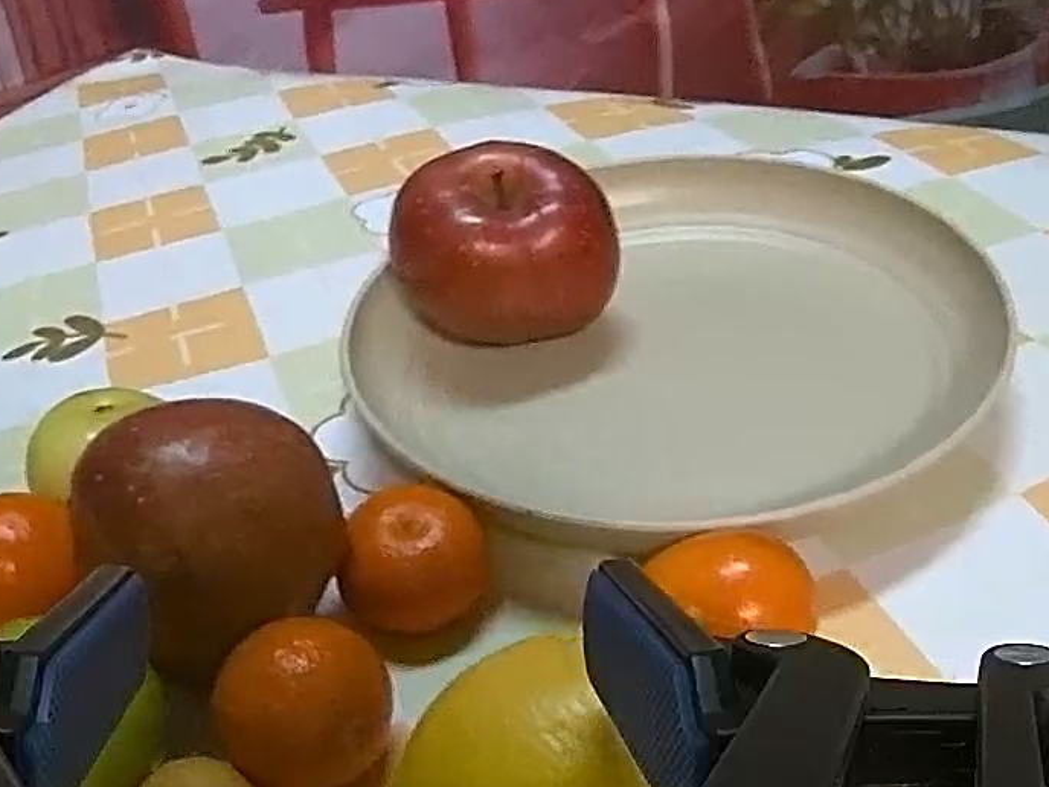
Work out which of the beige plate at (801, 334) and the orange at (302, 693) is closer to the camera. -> the orange
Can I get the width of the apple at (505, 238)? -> 70 millimetres
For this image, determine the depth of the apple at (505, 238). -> 328 millimetres
